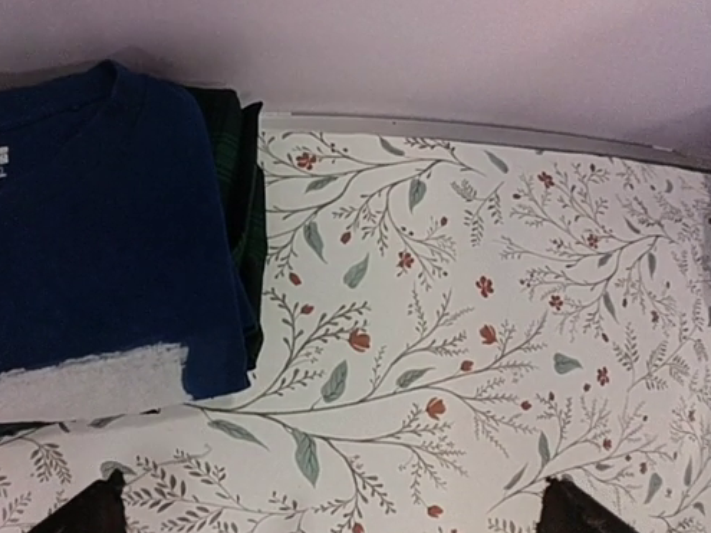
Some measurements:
Determine if the navy blue T-shirt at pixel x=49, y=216 is positioned left of the end effector.
Answer: yes
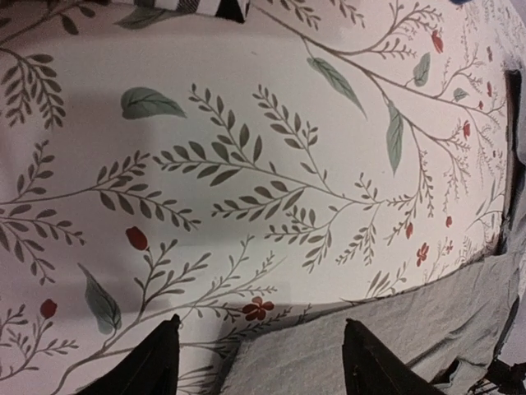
Determine if the grey garment at pixel x=445, y=321 is positioned left of the end effector.
Answer: no
